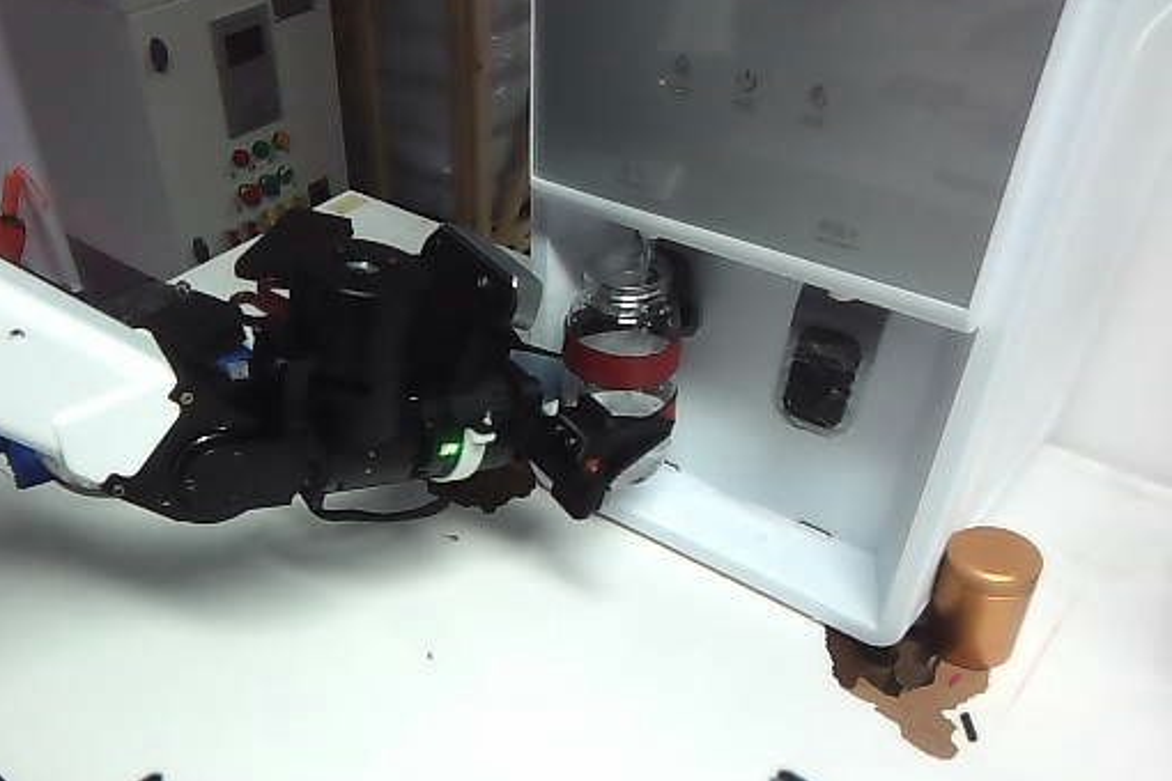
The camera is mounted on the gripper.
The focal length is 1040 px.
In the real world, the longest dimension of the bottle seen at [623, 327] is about 3 inches.
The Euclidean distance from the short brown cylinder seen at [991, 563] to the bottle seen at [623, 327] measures 9 inches.
